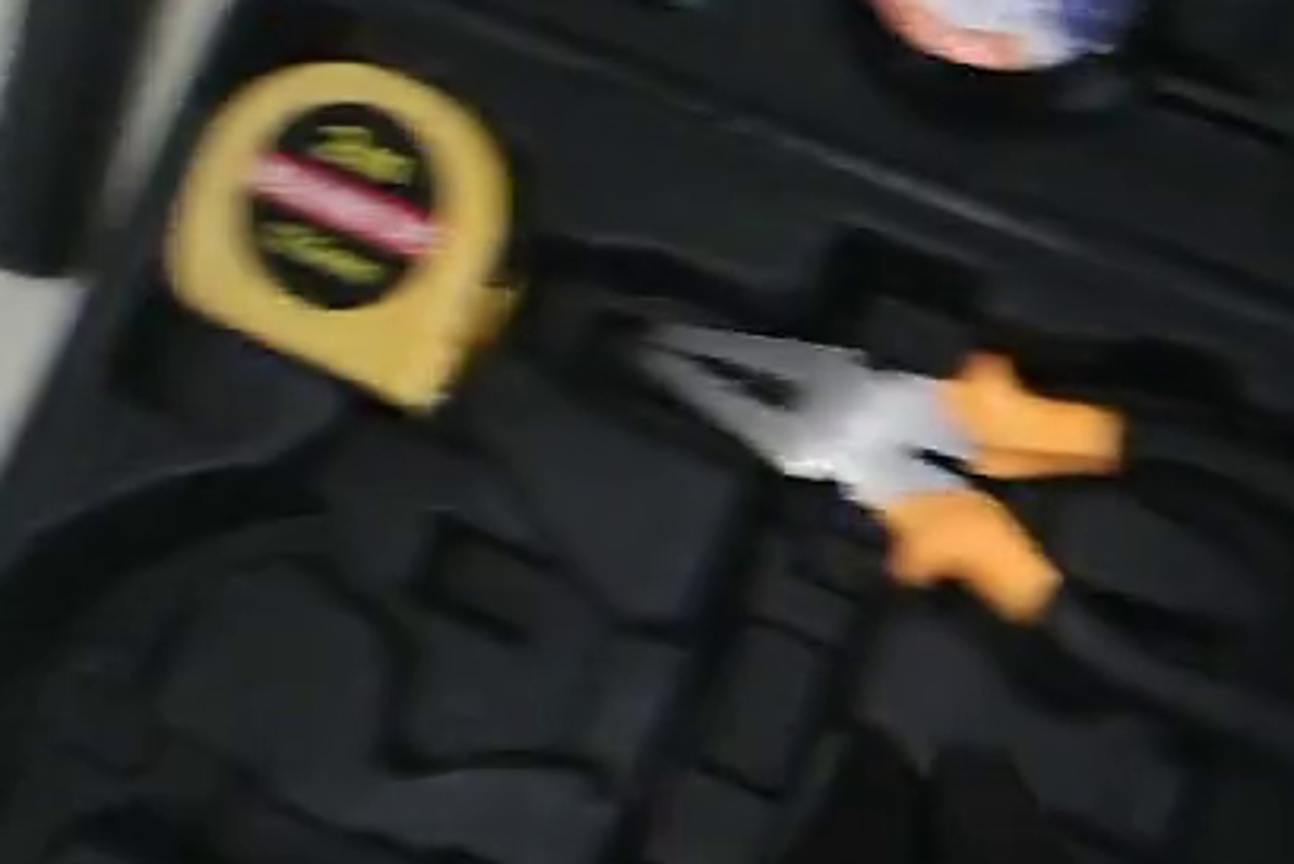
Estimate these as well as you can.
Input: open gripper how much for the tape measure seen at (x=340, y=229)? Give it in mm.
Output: 64 mm
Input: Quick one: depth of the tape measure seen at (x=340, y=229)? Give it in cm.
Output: 28.7 cm
